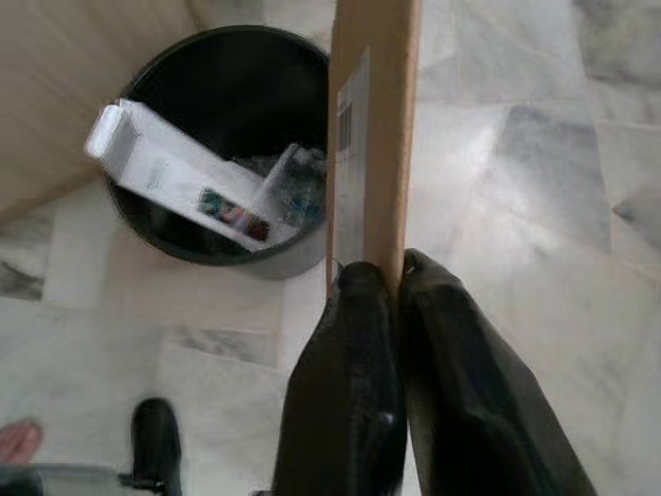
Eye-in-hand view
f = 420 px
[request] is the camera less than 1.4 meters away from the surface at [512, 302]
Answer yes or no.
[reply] Yes
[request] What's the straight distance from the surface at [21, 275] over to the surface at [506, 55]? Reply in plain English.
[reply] The direct distance between the surface at [21, 275] and the surface at [506, 55] works out to 0.963 meters.
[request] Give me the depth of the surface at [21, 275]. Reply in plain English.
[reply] From the viewpoint of this photo, the surface at [21, 275] is 0.743 meters away.
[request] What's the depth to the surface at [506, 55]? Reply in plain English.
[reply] Measured from the camera, the surface at [506, 55] is 0.766 meters away.
